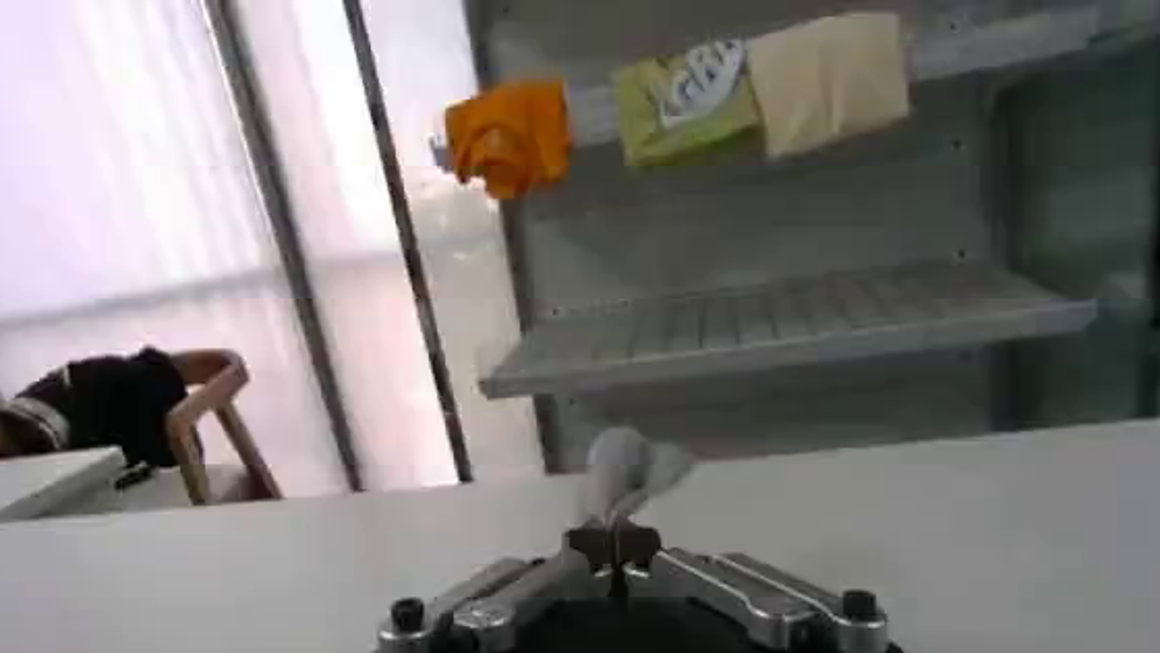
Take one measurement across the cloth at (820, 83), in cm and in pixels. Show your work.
Real size ~ 18.9 cm
Edge pixels: (757, 98), (904, 65)
Size in the image = sqrt((904 - 757)**2 + (98 - 65)**2) = 151 px
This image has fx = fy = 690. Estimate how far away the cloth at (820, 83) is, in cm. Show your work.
Distance = focal length * real size / size in the image = 690 * 18.9 / 151 = 86.4 cm
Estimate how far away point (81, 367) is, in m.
1.719
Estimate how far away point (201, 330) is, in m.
1.954
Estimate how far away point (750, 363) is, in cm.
102.2
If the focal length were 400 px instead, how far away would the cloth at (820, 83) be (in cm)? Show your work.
Distance = focal length * real size / size in the image = 400 * 18.9 / 151 = 50.1 cm
